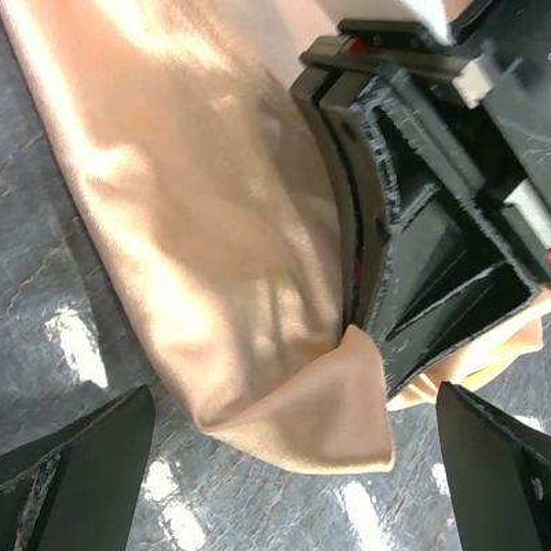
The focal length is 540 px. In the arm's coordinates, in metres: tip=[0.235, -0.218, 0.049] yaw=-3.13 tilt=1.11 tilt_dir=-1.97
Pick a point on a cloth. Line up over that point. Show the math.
Cloth: at (186, 150)
Spot straight below the gripper: (235, 397)
Error right in the image: about -0.014 m
Error up in the image: about 0.082 m
Image right, in the arm's axes = (cos(yaw), sin(yaw)) = (cos(-3.13), sin(-3.13)) = (-1.000, -0.012)
Image up, in the arm's axes = (-sin(yaw), cos(yaw)) = (0.012, -1.000)
Move = error right * image right + error up * image up = -0.014 * (-1.000, -0.012) + 0.082 * (0.012, -1.000) = (0.015, -0.082) m
Goal = tip + move = (0.235, -0.218) + (0.015, -0.082) = (0.250, -0.300) m
Length of the move = sqrt(0.015^2 + (-0.082)^2) = 0.083 m
Lined up already (within 0.02 m)? 0.083 >= 0.02, so no
